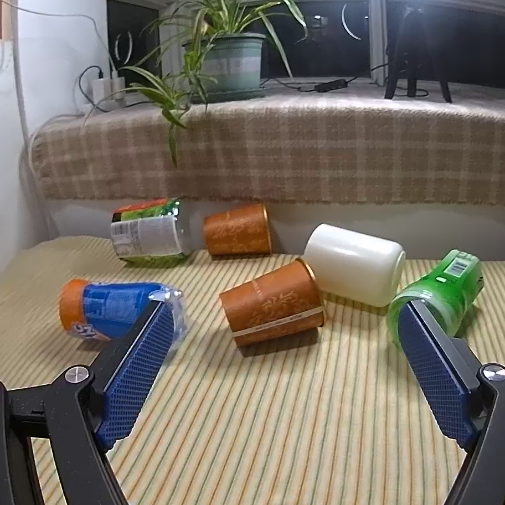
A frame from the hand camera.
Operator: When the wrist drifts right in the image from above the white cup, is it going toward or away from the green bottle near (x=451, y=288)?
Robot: Toward
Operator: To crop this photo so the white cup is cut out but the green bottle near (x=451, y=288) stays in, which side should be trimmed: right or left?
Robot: Left
